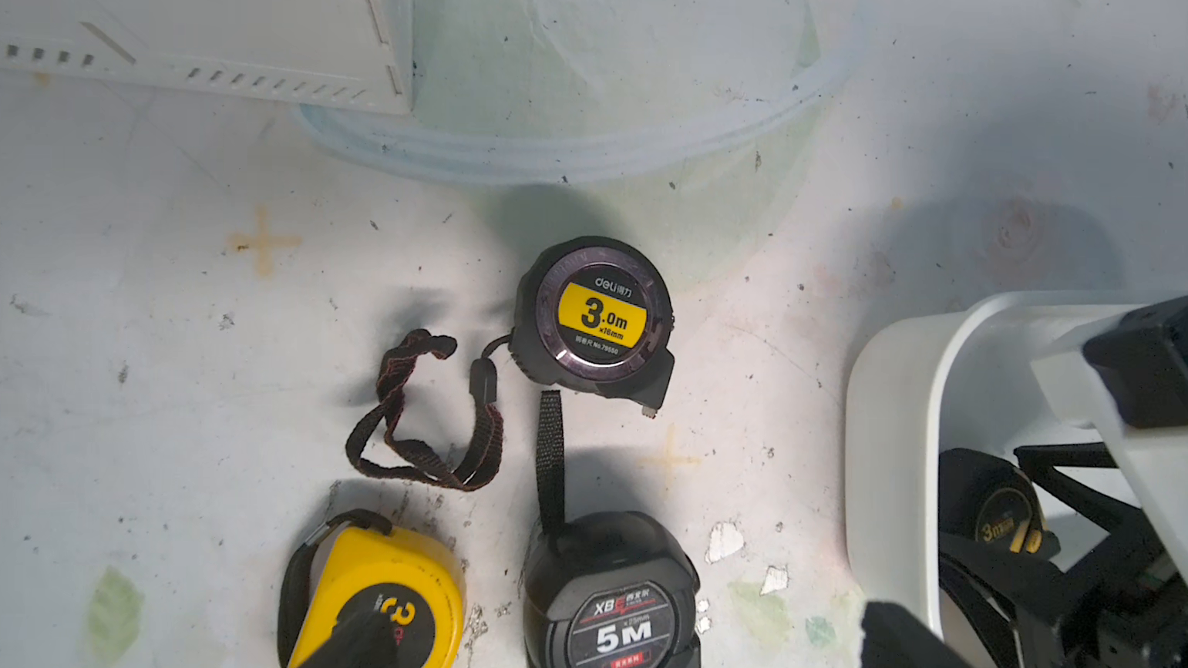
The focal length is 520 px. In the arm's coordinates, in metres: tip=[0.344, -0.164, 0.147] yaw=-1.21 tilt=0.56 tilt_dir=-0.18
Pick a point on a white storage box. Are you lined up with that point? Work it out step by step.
White storage box: at (887, 435)
Going straight down, the gripper lands at: (529, 448)
Offset right in the image ≈ 0.146 m
Offset up in the image ≈ 0.005 m
Image right, in the arm's axes = (cos(yaw), sin(yaw)) = (cos(-1.21), sin(-1.21)) = (0.353, -0.936)
Image up, in the arm's axes = (-sin(yaw), cos(yaw)) = (0.936, 0.353)
Move = offset right × image right + offset up × image up = 0.146 × (0.353, -0.936) + 0.005 × (0.936, 0.353) = (0.056, -0.135) m
Goal = tip + move = (0.344, -0.164) + (0.056, -0.135) = (0.400, -0.299) m
Length of the move = √(0.056² + (-0.135)²) = 0.146 m
Lined up (within 0.02 m)? 0.146 ≥ 0.02, so no
